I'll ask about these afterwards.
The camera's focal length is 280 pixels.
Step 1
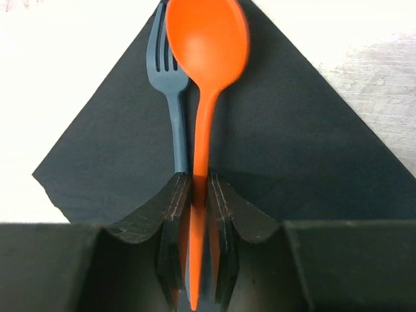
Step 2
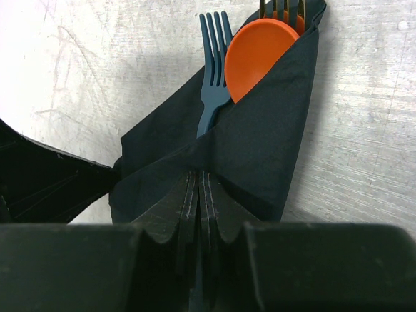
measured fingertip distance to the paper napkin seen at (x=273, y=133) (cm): 4.8
